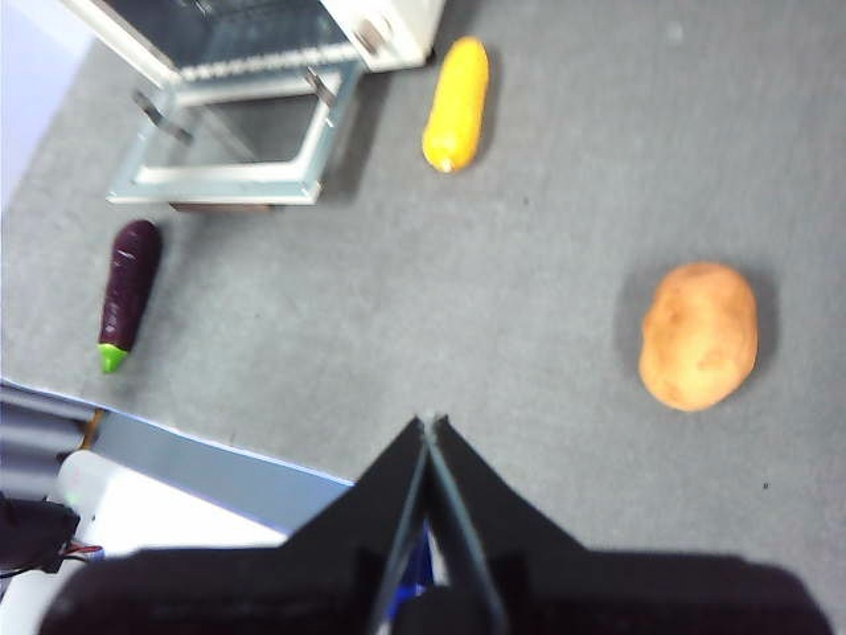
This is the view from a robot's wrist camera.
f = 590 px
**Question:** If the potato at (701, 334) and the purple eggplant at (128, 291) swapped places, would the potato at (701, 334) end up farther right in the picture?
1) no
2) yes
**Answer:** 1)

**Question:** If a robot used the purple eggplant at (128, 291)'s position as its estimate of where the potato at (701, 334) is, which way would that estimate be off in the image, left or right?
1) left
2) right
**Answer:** 1)

